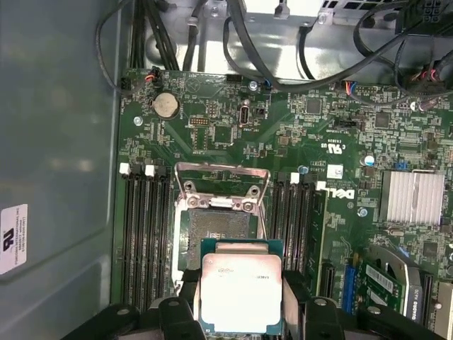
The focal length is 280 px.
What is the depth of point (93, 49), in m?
0.194
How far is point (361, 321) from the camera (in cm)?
10.1
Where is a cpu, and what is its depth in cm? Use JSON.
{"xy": [241, 290], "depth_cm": 14.2}
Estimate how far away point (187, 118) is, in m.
0.240
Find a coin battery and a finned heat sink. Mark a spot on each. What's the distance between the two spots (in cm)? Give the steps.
Coin battery: pixel (165, 104), depth ≈ 23.4 cm
Finned heat sink: pixel (414, 195), depth ≈ 23.1 cm
Gap in the image plane ≈ 22.1 cm
Depth gap = 23.4 − 23.1 = 0.3 cm
Total distance = √(gap in the image plane² + depth gap²) = √(22.1² + 0.3²) = 22.1 cm
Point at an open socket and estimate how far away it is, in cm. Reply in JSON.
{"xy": [216, 231], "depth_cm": 24.0}
